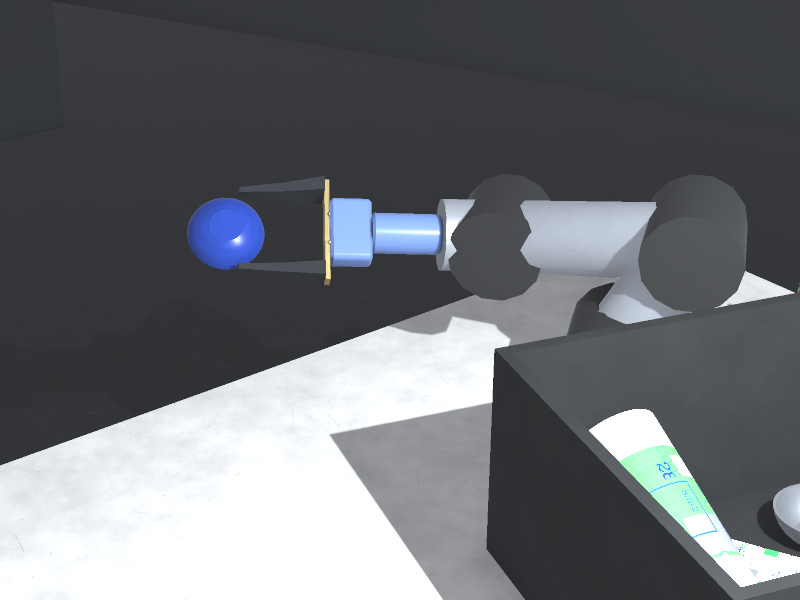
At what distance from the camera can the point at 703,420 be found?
155.9 cm

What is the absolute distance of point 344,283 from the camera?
3.54 m

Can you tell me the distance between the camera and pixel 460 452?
66.81 inches

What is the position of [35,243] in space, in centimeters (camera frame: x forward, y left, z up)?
(372.2, 85.4, 13.2)

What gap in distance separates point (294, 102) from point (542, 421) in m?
3.35

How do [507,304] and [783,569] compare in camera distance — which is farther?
[507,304]

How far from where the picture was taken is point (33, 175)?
13.451 feet

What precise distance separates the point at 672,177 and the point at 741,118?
52.7 centimetres

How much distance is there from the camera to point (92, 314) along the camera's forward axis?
3398 mm

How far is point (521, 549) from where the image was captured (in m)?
1.46

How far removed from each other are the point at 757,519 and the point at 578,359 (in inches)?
10.93

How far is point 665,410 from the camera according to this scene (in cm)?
153.4

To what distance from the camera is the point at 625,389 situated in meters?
1.50

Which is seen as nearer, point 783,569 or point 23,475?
point 783,569

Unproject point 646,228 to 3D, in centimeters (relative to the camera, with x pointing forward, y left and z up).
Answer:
(161.5, -25.1, 7.3)

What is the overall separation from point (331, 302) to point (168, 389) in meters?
0.49

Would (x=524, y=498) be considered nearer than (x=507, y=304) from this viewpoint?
Yes
